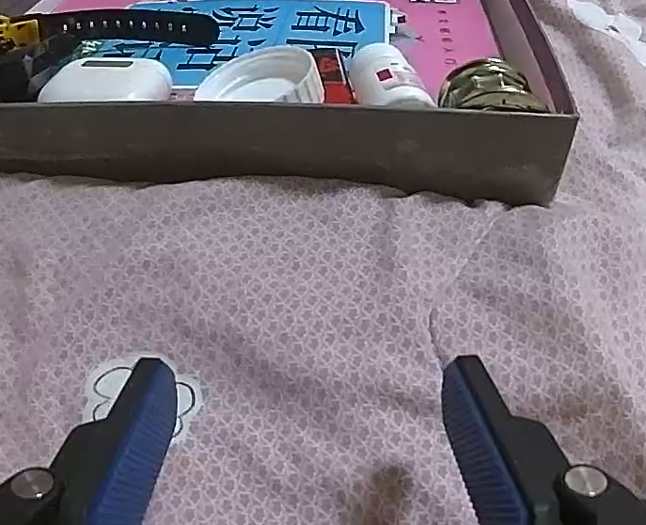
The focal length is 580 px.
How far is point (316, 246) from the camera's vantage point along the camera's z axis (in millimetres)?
192

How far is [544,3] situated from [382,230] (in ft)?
0.747

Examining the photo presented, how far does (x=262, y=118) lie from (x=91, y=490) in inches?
5.66

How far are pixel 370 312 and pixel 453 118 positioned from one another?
71mm

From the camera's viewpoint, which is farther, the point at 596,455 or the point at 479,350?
the point at 479,350

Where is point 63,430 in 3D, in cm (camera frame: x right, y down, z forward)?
(-7.8, 5.2, 15.7)

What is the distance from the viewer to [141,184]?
0.715 ft

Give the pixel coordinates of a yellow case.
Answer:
(8, 52)

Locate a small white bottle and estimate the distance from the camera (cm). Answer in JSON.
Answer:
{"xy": [390, 75], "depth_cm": 20.9}

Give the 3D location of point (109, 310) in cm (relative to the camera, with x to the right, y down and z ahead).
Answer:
(-7.1, 1.7, 18.2)

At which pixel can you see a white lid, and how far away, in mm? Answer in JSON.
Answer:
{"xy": [257, 81], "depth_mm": 228}

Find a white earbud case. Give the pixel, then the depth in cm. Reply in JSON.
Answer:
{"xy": [105, 81], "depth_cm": 22.6}

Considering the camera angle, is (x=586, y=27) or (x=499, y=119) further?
(x=586, y=27)

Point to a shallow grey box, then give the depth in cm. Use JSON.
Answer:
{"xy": [226, 141], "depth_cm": 20.2}

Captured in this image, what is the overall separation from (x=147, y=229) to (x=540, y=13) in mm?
273

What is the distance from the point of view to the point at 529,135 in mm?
189

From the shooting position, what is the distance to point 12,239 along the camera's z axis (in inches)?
7.97

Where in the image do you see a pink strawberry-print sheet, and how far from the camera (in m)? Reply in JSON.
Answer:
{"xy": [320, 295], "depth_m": 0.181}

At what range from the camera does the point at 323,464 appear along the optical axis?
150 millimetres

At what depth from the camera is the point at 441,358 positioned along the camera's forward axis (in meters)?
0.165

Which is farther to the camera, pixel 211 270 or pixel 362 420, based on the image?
pixel 211 270

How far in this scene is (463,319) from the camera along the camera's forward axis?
0.562 feet

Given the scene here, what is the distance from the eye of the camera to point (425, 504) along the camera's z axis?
0.460 ft
